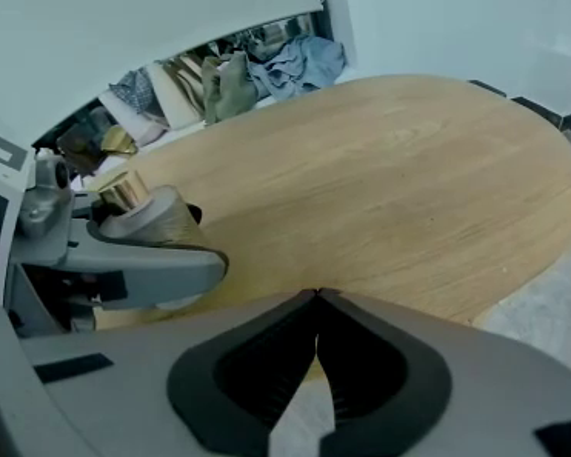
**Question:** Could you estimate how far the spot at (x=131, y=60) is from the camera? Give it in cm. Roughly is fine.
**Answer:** 70

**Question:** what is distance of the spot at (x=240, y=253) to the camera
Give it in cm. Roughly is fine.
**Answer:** 22

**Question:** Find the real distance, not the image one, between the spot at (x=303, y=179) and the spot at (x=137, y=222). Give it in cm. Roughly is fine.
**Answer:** 17

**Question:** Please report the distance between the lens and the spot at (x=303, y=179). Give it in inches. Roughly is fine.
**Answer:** 10

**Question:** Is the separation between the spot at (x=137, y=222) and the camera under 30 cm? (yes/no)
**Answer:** Yes.

